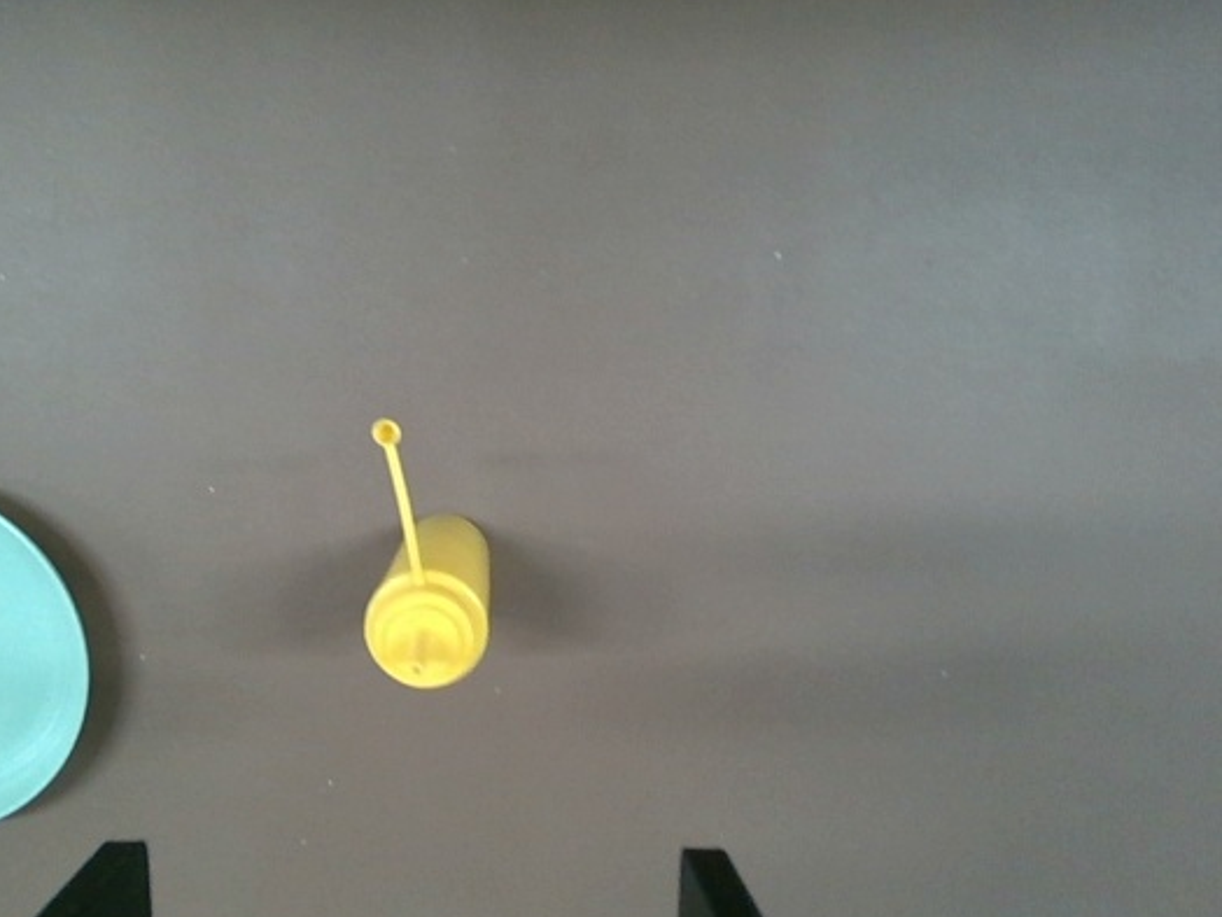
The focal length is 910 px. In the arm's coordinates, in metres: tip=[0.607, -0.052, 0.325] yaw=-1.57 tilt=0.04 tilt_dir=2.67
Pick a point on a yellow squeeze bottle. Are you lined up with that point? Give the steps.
Yellow squeeze bottle: pixel (425, 626)
Spot straight below the gripper: (457, 626)
Error right in the picture ≈ -0.011 m
Error up in the picture ≈ 0.001 m
Picture right, in the arm's axes = (cos(yaw), sin(yaw)) = (cos(-1.57), sin(-1.57)) = (0.001, -1.000)
Picture up, in the arm's axes = (-sin(yaw), cos(yaw)) = (1.000, 0.001)
Move = error right × picture right + error up × picture up = -0.011 × (0.001, -1.000) + 0.001 × (1.000, 0.001) = (0.001, 0.011) m
Target = tip + move = (0.607, -0.052) + (0.001, 0.011) = (0.608, -0.041) m
Distance to move = √(0.001² + 0.011²) = 0.011 m
Lined up (within 0.02 m)? 0.011 < 0.02, so yes
